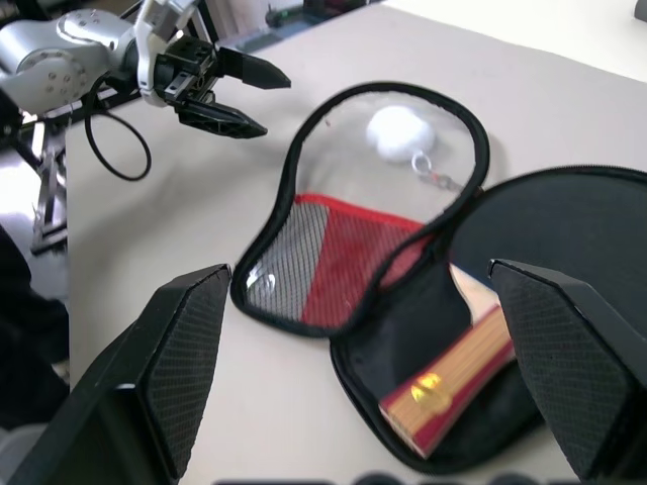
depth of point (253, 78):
40.9 centimeters
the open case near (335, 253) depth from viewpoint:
32.3 centimeters
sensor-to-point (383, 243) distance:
32.0 centimeters
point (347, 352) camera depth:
26.0 centimeters
